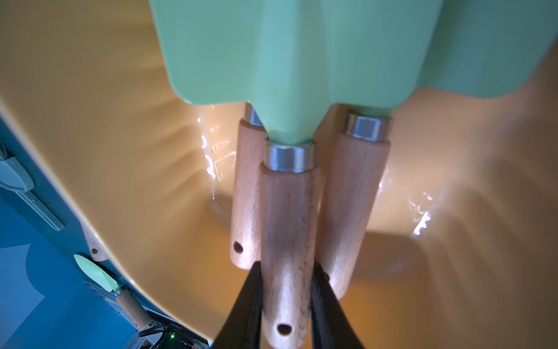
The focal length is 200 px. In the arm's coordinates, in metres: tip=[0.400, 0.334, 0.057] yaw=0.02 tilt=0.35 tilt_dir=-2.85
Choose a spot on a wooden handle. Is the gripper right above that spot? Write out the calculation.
Wooden handle: pixel (289, 190)
Where the gripper would land: (289, 278)
Offset right in the image ~ 0.000 m
Offset up in the image ~ 0.054 m
Image right, in the arm's axes = (cos(yaw), sin(yaw)) = (cos(0.02), sin(0.02)) = (1.000, 0.020)
Image up, in the arm's axes = (-sin(yaw), cos(yaw)) = (-0.020, 1.000)
Move = offset right * image right + offset up * image up = 0.000 * (1.000, 0.020) + 0.054 * (-0.020, 1.000) = (-0.001, 0.054) m
Goal = tip + move = (0.400, 0.334) + (-0.001, 0.054) = (0.399, 0.388) m
Length of the move = sqrt((-0.001)**2 + 0.054**2) = 0.054 m
Lined up (within 0.02 m)? 0.054 >= 0.02, so no
